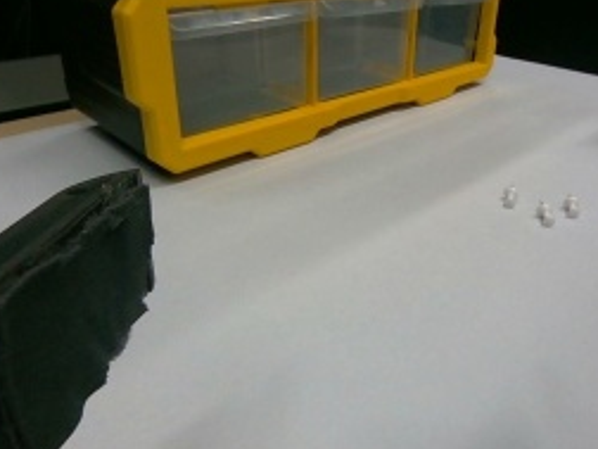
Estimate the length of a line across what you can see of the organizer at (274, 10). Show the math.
Real span ~ 40.7 cm
Opposite edges: (60, 30), (492, 30)
Span in pixels = 492 - 60 = 432 px
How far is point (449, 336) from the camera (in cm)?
22.2
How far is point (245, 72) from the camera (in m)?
0.360
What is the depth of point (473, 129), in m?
0.449
